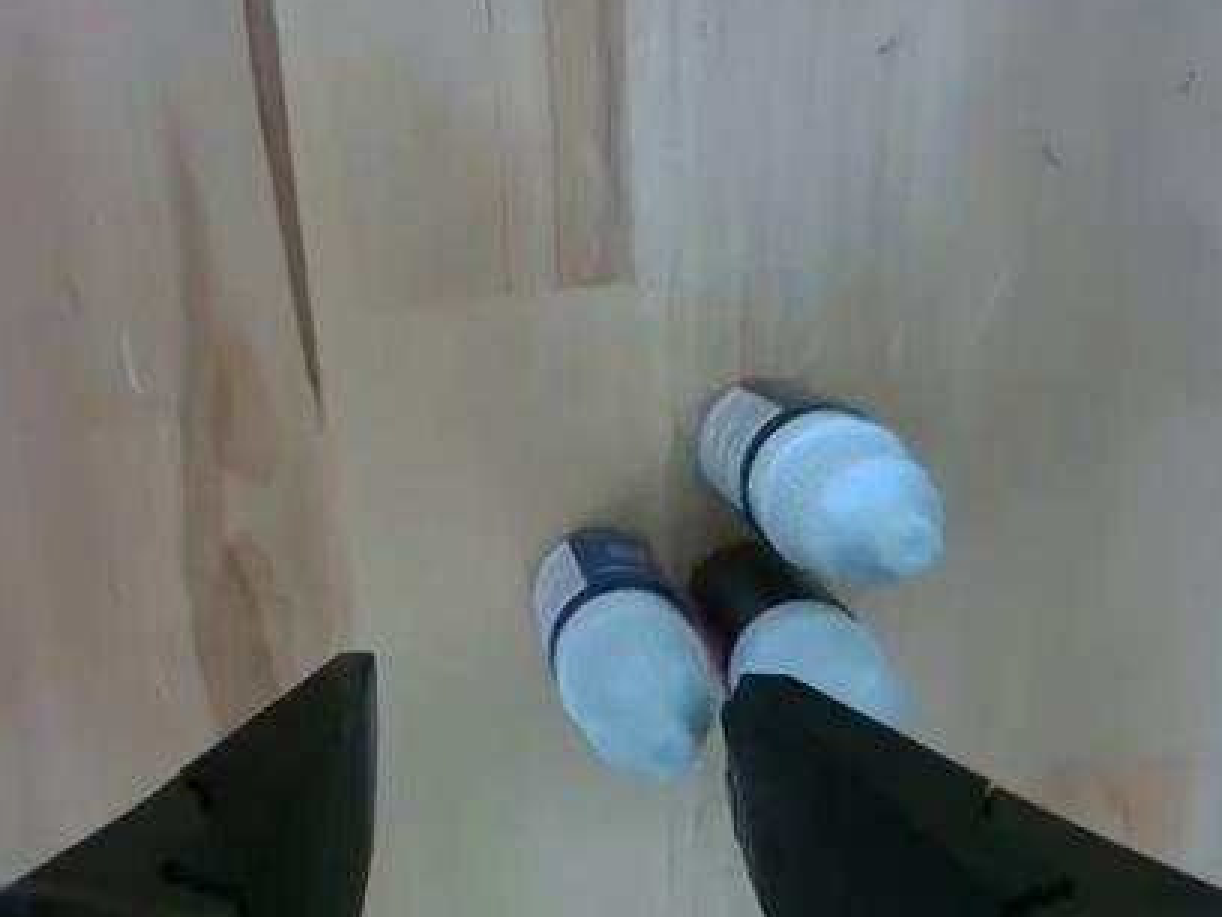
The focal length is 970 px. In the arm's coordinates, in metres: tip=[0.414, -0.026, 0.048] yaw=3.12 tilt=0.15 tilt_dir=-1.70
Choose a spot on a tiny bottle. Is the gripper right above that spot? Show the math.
Tiny bottle: pixel (789, 633)
Where the gripper would land: (565, 702)
Error right in the image ≈ 0.026 m
Error up in the image ≈ 0.007 m
Image right, in the arm's axes = (cos(yaw), sin(yaw)) = (cos(3.12), sin(3.12)) = (-1.000, 0.022)
Image up, in the arm's axes = (-sin(yaw), cos(yaw)) = (-0.022, -1.000)
Move = error right · image right + error up · image up = 0.026 · (-1.000, 0.022) + 0.007 · (-0.022, -1.000) = (-0.026, -0.006) m
Target = tip + move = (0.414, -0.026) + (-0.026, -0.006) = (0.388, -0.032) m
Length of the move = √((-0.026)² + (-0.006)²) = 0.027 m
Lined up (within 0.02 m)? 0.027 ≥ 0.02, so no
